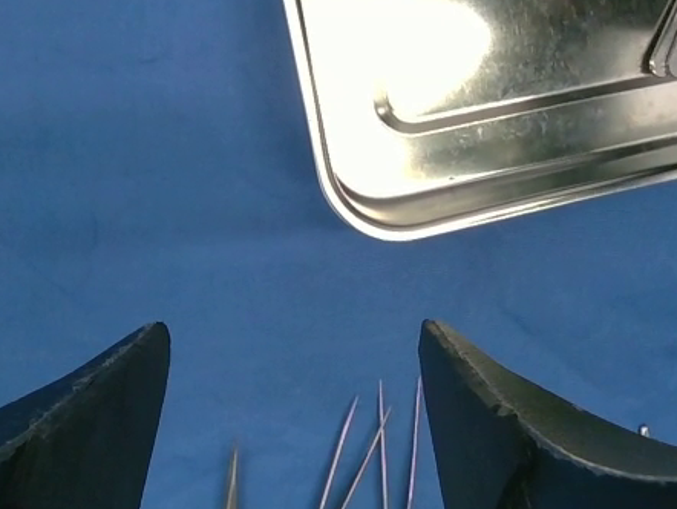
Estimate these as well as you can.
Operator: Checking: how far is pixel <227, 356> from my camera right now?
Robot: 25.8 centimetres.
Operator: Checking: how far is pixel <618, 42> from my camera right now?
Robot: 24.7 centimetres.
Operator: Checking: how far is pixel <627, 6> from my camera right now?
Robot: 24.4 centimetres.
